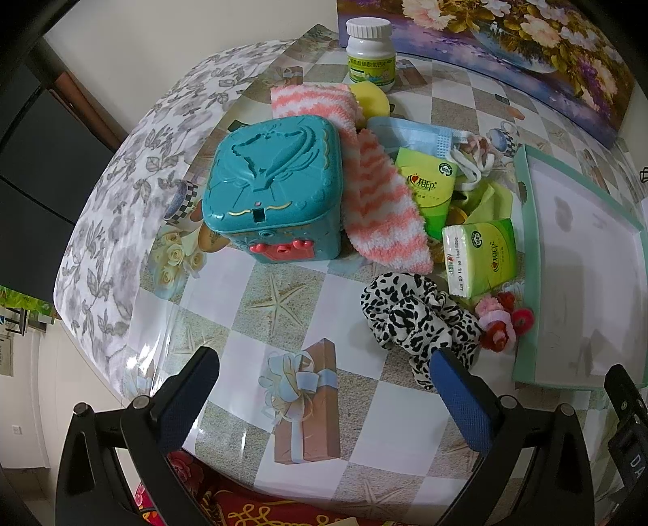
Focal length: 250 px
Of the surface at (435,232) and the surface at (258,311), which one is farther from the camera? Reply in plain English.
Between the surface at (258,311) and the surface at (435,232), the more distant from the lens is the surface at (258,311).
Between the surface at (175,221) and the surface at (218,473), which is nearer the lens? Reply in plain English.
Weighing the surface at (218,473) against the surface at (175,221) for camera distance, the nearer is the surface at (218,473).
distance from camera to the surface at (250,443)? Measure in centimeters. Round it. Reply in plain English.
The camera is separated from the surface at (250,443) by 16 cm.
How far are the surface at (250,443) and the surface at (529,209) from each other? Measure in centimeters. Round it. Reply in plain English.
The estimated distance from the surface at (529,209) to the surface at (250,443) is 32 cm.
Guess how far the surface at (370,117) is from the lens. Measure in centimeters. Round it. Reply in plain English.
From the lens, the surface at (370,117) is about 19 cm away.
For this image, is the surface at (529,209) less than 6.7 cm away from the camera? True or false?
False
